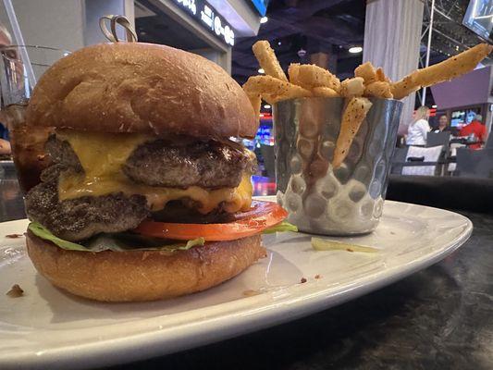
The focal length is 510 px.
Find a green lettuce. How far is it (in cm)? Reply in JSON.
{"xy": [131, 240], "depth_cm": 24.8}
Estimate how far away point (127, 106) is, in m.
0.231
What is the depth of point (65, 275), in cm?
23.4
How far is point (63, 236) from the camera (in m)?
0.237
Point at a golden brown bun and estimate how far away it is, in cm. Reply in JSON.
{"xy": [141, 268], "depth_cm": 23.1}
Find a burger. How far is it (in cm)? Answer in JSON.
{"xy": [143, 176], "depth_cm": 24.2}
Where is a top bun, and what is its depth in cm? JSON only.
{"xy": [141, 92], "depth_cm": 23.3}
